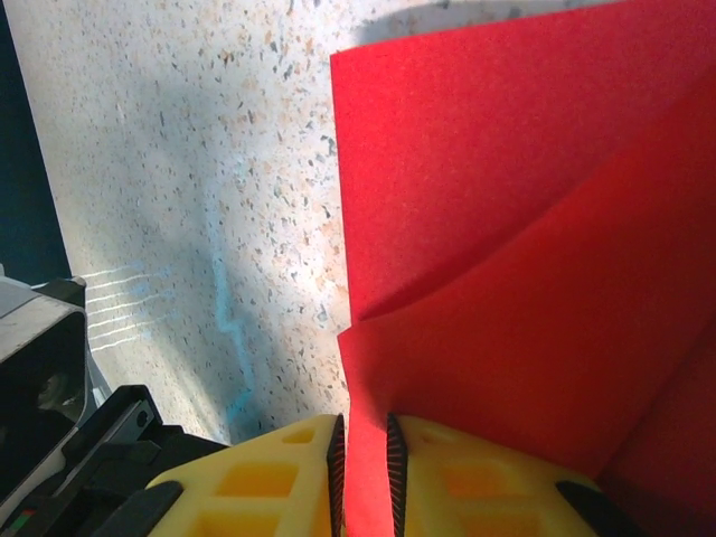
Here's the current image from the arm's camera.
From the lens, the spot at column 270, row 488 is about 70 mm away.
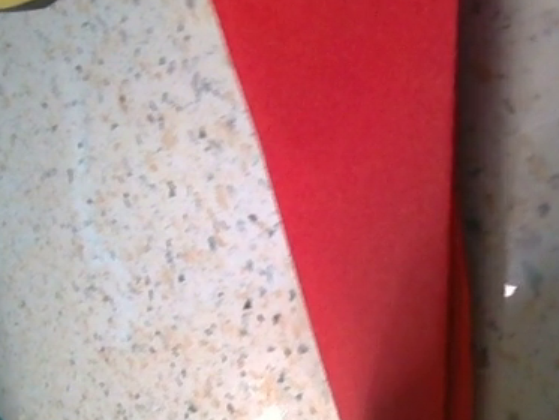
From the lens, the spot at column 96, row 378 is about 209 mm away.
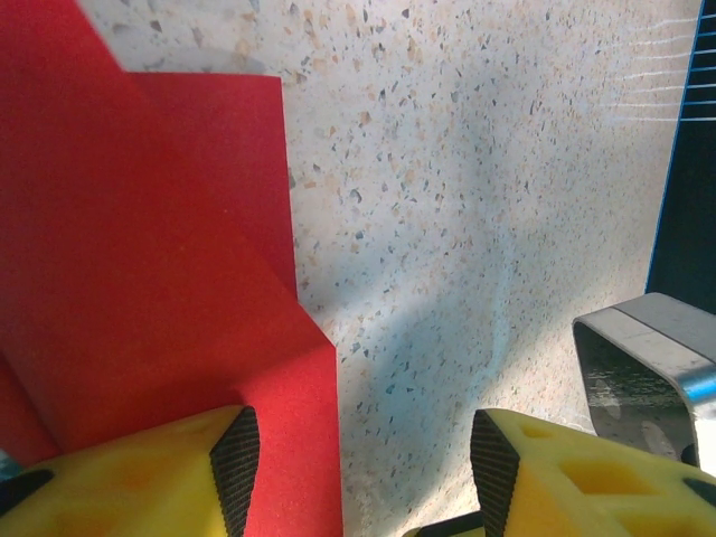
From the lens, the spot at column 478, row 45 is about 141 mm away.
